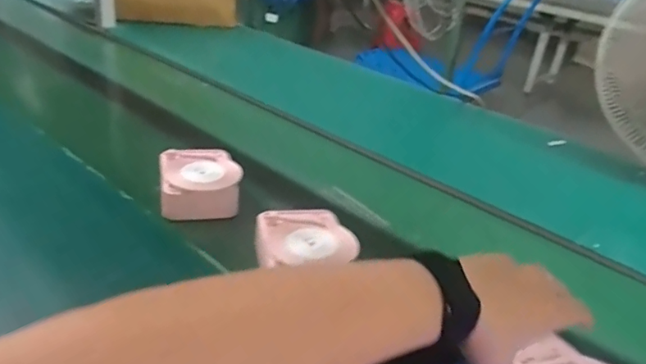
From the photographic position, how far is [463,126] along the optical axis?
4.141ft

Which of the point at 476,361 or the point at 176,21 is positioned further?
the point at 176,21

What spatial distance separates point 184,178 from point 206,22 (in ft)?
3.57

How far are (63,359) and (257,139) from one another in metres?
1.11

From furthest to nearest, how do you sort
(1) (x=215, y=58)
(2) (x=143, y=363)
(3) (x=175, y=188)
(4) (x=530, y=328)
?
1. (1) (x=215, y=58)
2. (3) (x=175, y=188)
3. (4) (x=530, y=328)
4. (2) (x=143, y=363)

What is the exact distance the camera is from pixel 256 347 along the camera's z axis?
9.74 inches

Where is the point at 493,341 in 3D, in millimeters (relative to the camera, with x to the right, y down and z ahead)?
(127, 119, 396)

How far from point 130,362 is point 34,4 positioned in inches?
86.58

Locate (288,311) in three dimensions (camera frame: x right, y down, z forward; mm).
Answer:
(-16, 61, 251)

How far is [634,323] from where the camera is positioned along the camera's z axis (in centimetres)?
62.2

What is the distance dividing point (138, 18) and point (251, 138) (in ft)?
1.83

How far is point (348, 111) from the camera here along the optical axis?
1.62 metres

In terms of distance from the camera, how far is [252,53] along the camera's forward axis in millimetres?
1496

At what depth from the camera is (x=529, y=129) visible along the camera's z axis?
1170 millimetres

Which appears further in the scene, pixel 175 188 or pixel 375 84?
pixel 375 84

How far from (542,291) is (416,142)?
1.14 metres

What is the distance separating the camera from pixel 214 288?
0.831ft

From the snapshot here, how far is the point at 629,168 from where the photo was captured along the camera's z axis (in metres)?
1.00

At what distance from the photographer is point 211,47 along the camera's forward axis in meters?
1.47

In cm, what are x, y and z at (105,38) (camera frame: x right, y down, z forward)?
(-60.0, -39.7, 146.9)

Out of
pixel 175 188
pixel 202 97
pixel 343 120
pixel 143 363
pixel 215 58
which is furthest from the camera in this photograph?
pixel 343 120

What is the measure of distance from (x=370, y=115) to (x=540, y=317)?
1.23 meters

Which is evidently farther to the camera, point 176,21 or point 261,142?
point 176,21
